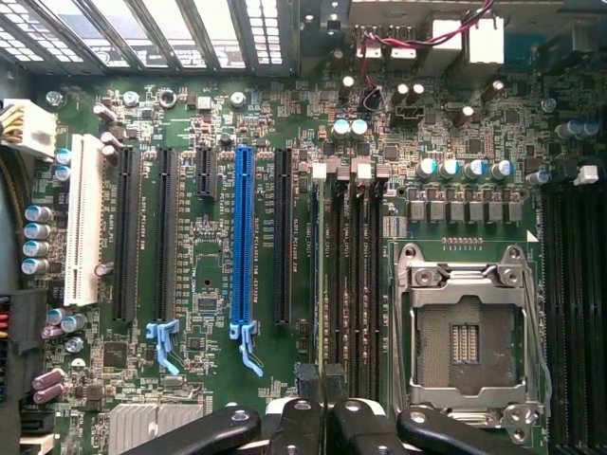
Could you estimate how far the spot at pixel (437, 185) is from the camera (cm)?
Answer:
20.2 cm
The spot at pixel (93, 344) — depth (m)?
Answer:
0.195 m
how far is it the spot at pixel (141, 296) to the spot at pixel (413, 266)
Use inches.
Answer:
5.7 in
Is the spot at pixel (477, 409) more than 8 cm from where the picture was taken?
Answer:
yes
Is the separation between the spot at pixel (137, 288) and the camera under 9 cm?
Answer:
no
